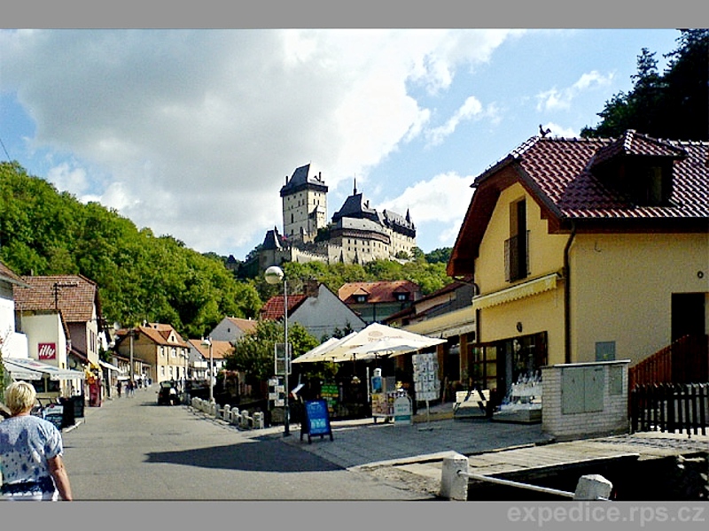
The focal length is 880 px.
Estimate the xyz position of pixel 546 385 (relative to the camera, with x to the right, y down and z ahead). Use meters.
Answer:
(3.32, 2.08, 15.24)

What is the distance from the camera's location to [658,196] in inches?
697

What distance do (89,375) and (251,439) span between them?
32922mm

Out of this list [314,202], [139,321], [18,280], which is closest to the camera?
[18,280]

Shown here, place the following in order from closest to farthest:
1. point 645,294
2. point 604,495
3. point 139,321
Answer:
point 604,495, point 645,294, point 139,321

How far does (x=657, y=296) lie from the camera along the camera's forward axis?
1725 centimetres

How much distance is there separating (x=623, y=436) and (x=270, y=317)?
45.7 metres

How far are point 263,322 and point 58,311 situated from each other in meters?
12.6

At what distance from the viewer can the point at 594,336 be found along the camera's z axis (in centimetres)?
1711

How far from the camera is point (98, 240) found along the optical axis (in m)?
49.4

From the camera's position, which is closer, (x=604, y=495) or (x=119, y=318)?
(x=604, y=495)

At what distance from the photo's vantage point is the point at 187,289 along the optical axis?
50.1m

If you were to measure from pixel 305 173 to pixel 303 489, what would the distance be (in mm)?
17246

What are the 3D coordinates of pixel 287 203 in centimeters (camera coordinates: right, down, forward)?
(-390, -364, 5131)

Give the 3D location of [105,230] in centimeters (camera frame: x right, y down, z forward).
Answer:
(-1311, -185, 4644)

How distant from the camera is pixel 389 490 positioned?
11.3 m

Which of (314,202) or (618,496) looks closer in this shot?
(618,496)

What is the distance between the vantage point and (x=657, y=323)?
1725 centimetres

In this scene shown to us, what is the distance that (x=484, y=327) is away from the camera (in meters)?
23.5

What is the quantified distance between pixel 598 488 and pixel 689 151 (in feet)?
42.3

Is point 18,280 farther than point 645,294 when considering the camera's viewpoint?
Yes

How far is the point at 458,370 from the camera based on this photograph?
114ft

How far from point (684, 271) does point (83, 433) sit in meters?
16.5
